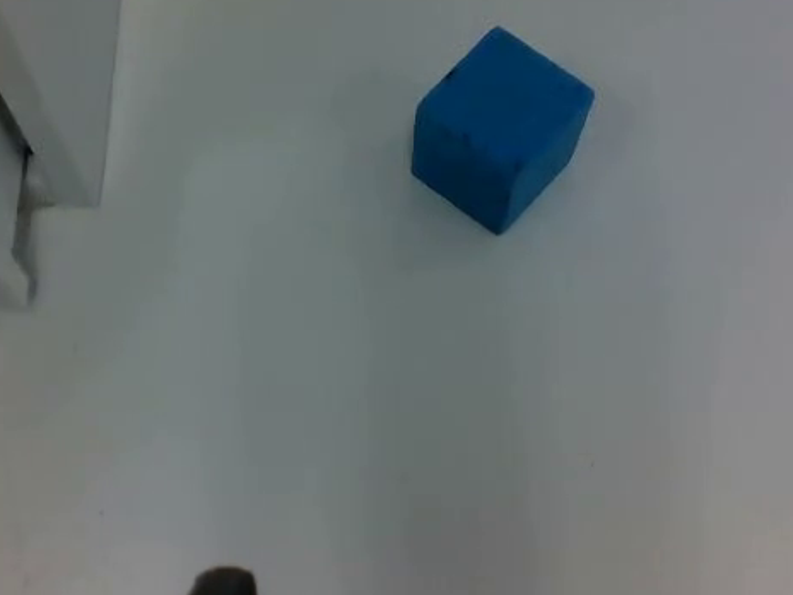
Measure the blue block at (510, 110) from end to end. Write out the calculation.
Physical size: about 6.7 cm
Endpoints: (447, 197), (548, 59)
Apparent size = sqrt((548 - 447)^2 + (197 - 59)^2) = 171 px
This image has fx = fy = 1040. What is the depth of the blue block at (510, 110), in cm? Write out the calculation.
Depth = focal length * physical size / apparent size = 1040 * 6.7 / 171 = 40.7 cm
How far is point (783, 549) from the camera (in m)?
0.389
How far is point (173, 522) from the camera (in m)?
0.403
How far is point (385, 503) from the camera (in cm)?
40.2
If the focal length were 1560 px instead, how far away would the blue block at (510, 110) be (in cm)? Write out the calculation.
Depth = focal length * physical size / apparent size = 1560 * 6.7 / 171 = 61.1 cm
